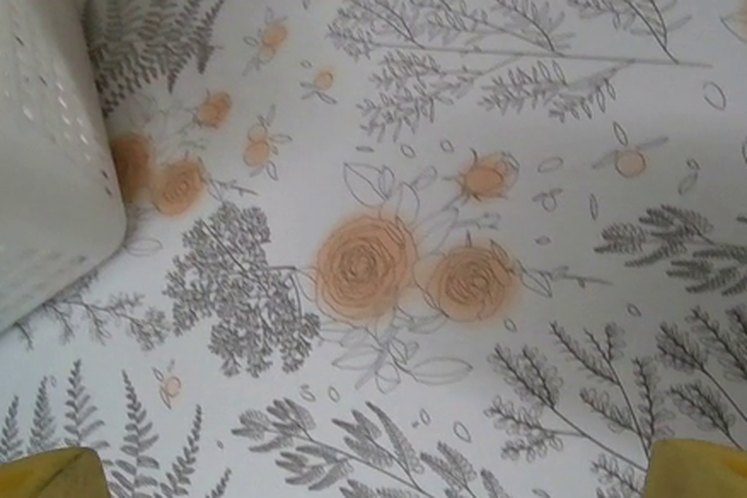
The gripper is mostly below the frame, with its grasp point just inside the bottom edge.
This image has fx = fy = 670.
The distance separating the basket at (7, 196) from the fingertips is 0.185 meters.
